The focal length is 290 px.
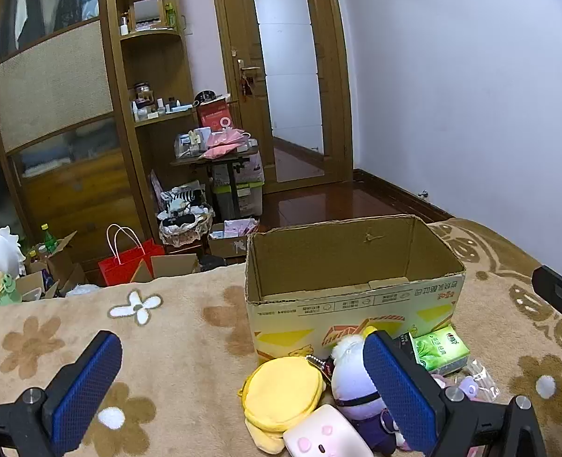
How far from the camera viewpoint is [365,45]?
1696 mm

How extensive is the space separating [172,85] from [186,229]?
78.4 cm

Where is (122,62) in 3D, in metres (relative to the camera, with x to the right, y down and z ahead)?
(-0.655, -0.749, 0.967)

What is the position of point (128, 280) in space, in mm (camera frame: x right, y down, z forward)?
(-494, 167, 838)

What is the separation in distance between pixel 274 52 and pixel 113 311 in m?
1.961

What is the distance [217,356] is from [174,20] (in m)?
1.553

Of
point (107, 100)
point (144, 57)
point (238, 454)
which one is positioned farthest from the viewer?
point (144, 57)

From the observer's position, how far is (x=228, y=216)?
1.611 m

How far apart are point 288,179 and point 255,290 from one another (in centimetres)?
190.9

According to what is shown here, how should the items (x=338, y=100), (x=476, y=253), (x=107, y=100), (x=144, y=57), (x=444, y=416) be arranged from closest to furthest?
(x=444, y=416)
(x=476, y=253)
(x=107, y=100)
(x=144, y=57)
(x=338, y=100)

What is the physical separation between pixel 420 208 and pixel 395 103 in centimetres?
68.4

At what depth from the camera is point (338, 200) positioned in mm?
1991

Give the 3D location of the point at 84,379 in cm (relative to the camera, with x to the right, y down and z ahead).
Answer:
(-5.8, 4.6, 6.3)

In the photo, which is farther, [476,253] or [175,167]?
[175,167]

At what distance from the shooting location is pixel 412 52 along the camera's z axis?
1333 mm

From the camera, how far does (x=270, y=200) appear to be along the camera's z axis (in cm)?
206.0

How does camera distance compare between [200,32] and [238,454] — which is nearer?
[238,454]

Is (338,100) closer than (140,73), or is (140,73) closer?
(140,73)

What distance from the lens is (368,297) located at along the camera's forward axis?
260 mm

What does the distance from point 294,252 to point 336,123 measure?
1.921 metres

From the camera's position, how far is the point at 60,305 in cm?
41.0

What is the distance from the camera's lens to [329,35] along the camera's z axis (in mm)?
1776

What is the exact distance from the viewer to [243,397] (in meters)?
0.247
